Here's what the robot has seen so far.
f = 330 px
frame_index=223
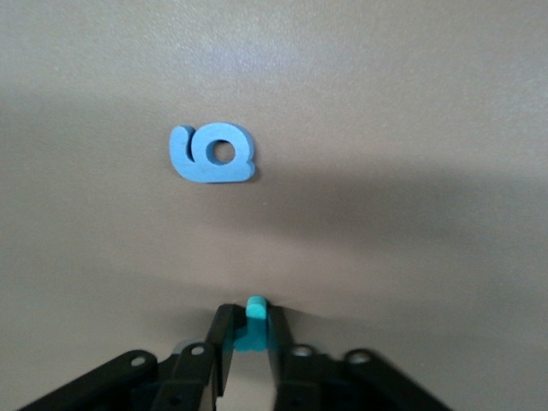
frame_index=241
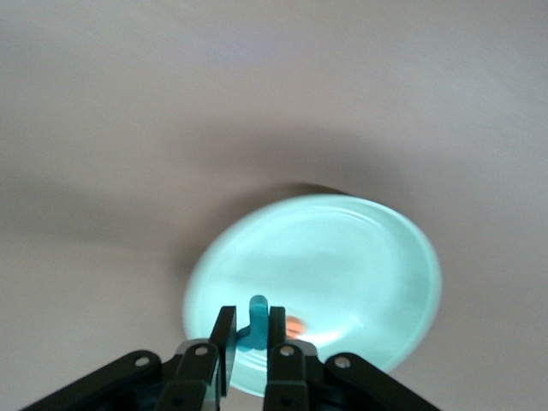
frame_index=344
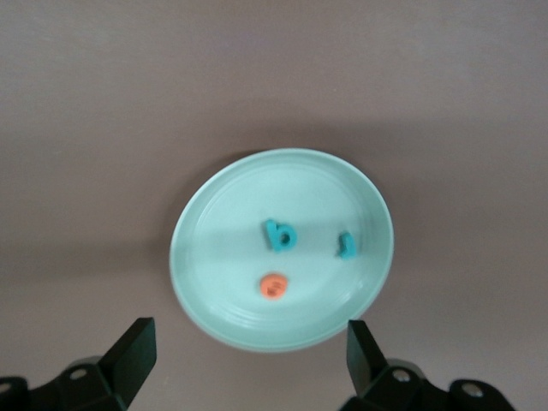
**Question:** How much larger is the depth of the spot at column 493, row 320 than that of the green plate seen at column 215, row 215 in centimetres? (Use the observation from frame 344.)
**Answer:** 10.7 cm

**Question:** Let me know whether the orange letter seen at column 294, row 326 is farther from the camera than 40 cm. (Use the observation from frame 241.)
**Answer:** no

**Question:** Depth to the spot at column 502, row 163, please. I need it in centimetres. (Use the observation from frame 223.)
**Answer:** 13.0 cm

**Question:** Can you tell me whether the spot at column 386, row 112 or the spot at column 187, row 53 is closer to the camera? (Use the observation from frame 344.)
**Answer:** the spot at column 187, row 53

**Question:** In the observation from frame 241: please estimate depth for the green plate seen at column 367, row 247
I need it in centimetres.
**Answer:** 26.7 cm

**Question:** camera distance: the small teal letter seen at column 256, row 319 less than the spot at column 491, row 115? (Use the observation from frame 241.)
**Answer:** yes

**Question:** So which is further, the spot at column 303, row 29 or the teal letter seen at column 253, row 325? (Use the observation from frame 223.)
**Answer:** the teal letter seen at column 253, row 325

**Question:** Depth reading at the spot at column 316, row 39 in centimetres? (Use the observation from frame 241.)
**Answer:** 20.9 cm

